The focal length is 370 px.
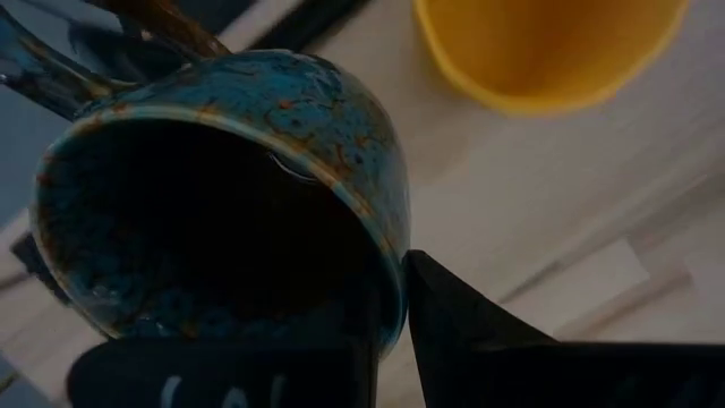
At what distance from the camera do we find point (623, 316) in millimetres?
294

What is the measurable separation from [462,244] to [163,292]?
0.18 metres

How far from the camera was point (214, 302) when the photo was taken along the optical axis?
129 millimetres

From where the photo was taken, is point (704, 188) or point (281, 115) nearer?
point (281, 115)

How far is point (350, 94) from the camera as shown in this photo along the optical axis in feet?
0.36

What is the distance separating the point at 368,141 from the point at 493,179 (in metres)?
0.15

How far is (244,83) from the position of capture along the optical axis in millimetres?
88

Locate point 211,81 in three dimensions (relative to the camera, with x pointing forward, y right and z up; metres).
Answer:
(0.087, -0.037, 0.030)

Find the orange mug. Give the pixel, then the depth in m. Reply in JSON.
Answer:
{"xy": [548, 51], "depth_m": 0.195}

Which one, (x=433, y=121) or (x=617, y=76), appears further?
(x=433, y=121)

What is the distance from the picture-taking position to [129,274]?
115mm

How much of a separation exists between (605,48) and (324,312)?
15.1cm

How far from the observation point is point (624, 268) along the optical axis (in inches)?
11.18

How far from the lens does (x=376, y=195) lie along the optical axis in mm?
87

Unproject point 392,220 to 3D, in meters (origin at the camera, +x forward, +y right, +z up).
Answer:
(0.090, 0.007, -0.003)

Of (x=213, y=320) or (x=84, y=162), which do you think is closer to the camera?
(x=84, y=162)

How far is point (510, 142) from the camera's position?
0.22 m

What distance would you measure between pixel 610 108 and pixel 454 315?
208mm
